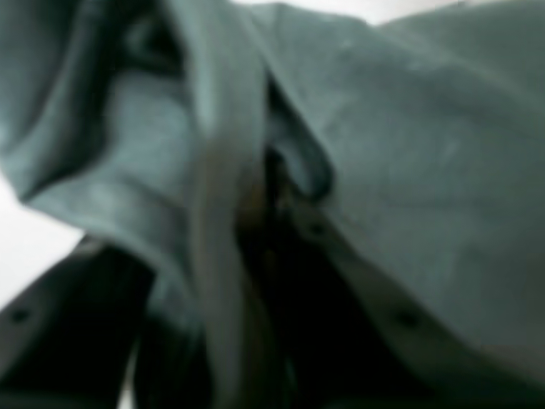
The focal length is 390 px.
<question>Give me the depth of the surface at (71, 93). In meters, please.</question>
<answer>0.105 m.</answer>
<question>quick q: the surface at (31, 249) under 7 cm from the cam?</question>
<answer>No.</answer>
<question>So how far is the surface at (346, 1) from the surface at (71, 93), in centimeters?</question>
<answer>11.1 cm.</answer>
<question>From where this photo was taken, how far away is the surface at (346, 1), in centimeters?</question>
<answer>15.5 cm.</answer>
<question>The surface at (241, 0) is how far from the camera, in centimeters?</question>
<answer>14.0 cm.</answer>
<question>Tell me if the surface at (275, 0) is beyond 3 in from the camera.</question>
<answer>Yes.</answer>
